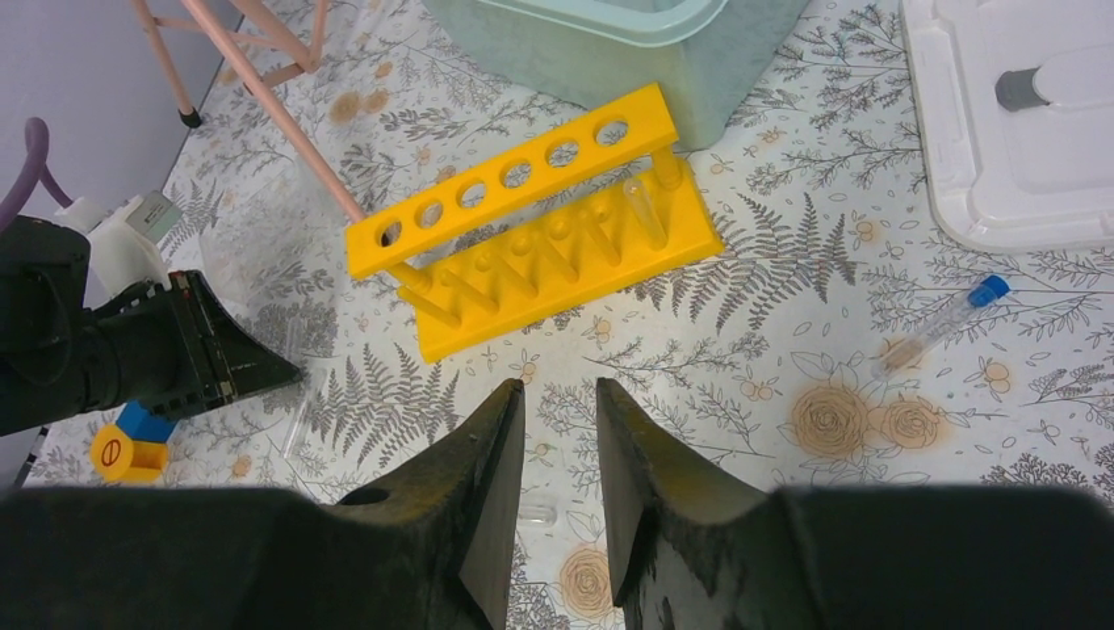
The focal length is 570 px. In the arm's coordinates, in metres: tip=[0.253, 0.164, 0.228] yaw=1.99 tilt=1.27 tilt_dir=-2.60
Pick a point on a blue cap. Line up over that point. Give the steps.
Blue cap: at (992, 288)
Where the gripper would land: (702, 474)
Offset right in the picture ≈ 0.167 m
Offset up in the picture ≈ 0.090 m
Picture right, in the arm's axes = (cos(yaw), sin(yaw)) = (cos(1.99), sin(1.99)) = (-0.407, 0.913)
Picture up, in the arm's axes = (-sin(yaw), cos(yaw)) = (-0.913, -0.407)
Move = offset right × picture right + offset up × picture up = 0.167 × (-0.407, 0.913) + 0.090 × (-0.913, -0.407) = (-0.150, 0.116) m
New position = tip + move = (0.253, 0.164) + (-0.150, 0.116) = (0.103, 0.280) m
Distance to move = √((-0.150)² + 0.116²) = 0.190 m
Lined up before the move (within 0.02 m)? 0.190 ≥ 0.02, so no
